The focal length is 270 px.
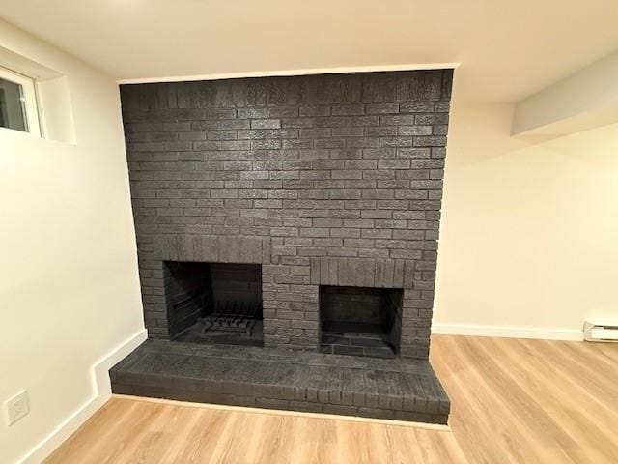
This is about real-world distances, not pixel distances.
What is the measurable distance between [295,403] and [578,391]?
1986 millimetres

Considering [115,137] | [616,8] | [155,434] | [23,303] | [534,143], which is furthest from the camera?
[534,143]

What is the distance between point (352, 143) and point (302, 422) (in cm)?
178

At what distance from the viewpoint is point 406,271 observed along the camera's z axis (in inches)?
74.7

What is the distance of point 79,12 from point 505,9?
5.88 ft

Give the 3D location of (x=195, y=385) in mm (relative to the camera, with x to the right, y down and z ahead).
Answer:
(-742, 1000, 1792)

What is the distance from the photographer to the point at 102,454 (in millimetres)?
1447

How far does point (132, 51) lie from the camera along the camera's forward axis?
1.52 m

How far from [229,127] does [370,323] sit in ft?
6.59

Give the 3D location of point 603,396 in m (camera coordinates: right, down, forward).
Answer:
(2.02, 1.13, 1.88)

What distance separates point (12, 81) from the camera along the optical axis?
146 centimetres

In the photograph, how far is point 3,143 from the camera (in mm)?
1249

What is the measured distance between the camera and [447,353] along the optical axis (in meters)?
2.37

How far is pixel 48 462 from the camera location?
141 centimetres

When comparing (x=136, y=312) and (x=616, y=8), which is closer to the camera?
(x=616, y=8)

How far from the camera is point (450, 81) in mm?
1688

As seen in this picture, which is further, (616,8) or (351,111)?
(351,111)

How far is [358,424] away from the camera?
1649 mm

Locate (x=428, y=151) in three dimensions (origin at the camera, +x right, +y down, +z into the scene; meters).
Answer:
(0.77, -0.52, 1.76)

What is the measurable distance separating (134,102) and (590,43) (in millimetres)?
2714

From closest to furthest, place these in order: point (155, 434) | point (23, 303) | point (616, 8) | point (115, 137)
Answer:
point (616, 8)
point (23, 303)
point (155, 434)
point (115, 137)

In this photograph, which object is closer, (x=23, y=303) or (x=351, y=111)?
(x=23, y=303)

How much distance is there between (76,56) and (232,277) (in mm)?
1846
